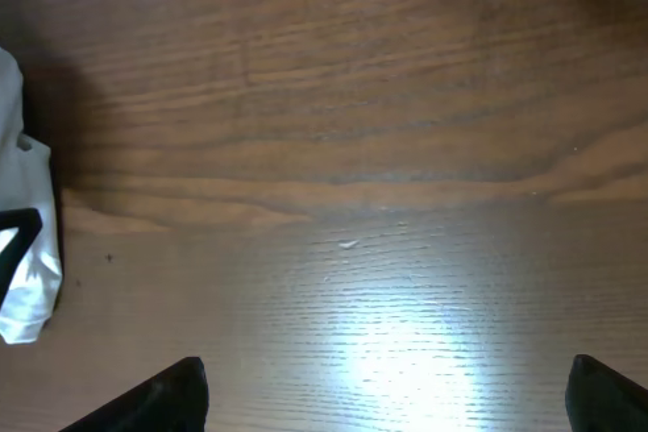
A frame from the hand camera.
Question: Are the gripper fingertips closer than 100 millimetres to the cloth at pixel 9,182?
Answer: No

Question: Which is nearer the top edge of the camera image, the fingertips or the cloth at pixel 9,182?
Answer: The cloth at pixel 9,182

